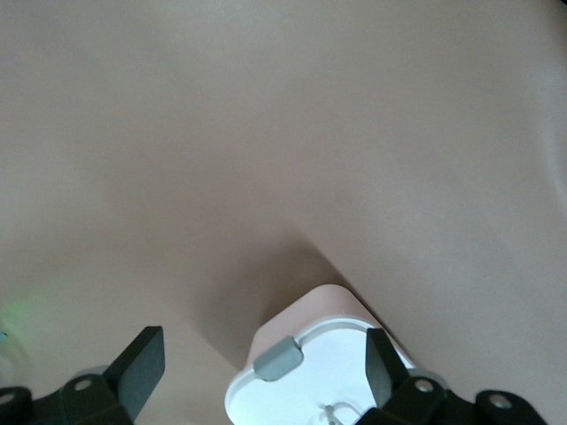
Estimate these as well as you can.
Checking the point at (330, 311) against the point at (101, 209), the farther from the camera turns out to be the point at (101, 209).
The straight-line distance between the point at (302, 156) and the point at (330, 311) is 8.7 inches.
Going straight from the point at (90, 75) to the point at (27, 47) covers 3.4 inches.
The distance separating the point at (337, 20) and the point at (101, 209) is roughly 17.2 inches.
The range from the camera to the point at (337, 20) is 17.6 inches.
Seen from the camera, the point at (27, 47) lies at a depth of 18.0 inches.
